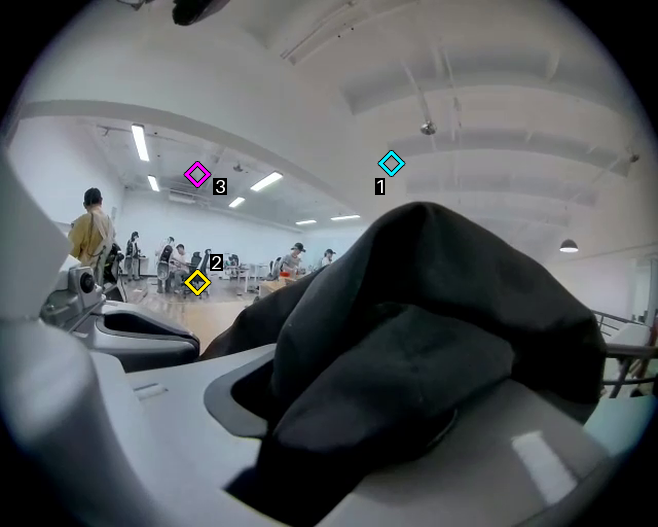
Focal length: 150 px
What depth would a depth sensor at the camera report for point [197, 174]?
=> about 3.3 metres
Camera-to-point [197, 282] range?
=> about 3.1 metres
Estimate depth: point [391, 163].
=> about 3.0 metres
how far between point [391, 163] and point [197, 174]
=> about 5.1 metres
